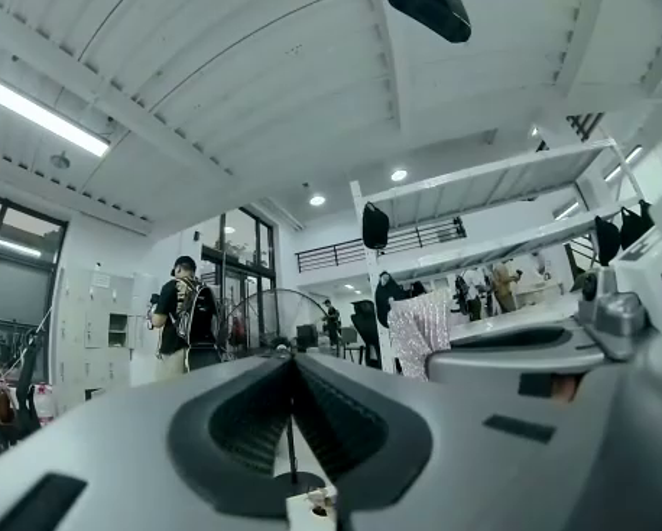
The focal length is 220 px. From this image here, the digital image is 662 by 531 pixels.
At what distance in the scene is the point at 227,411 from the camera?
0.194ft

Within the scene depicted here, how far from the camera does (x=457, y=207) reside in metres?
1.598

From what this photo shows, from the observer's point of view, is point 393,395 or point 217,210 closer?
point 393,395

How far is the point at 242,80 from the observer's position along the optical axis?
123.4cm

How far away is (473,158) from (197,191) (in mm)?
4624

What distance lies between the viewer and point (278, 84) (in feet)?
4.454

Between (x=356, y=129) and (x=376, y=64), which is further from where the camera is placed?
(x=356, y=129)

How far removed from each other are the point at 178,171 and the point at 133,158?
0.526 metres

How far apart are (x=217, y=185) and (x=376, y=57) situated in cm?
211.0

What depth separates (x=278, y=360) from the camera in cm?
10.3

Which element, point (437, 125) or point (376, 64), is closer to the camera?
point (376, 64)

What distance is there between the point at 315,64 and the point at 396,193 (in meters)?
1.168

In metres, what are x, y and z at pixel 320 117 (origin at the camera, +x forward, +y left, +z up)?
(1.775, 0.057, 1.370)

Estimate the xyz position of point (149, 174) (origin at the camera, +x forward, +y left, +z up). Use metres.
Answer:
(1.836, 2.061, 1.048)

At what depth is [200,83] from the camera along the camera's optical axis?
1135mm

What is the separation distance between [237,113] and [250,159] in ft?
2.076

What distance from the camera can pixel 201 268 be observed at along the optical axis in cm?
405.4

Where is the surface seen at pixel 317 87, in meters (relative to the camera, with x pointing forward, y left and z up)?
(1.461, 0.056, 1.451)

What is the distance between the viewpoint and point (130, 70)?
781 millimetres

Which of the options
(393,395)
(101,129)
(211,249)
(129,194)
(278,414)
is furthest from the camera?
(211,249)

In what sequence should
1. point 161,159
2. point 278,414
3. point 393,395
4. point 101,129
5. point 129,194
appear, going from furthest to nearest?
point 129,194 > point 161,159 > point 101,129 > point 278,414 > point 393,395

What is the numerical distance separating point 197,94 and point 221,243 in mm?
3990

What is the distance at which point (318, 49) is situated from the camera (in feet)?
3.744
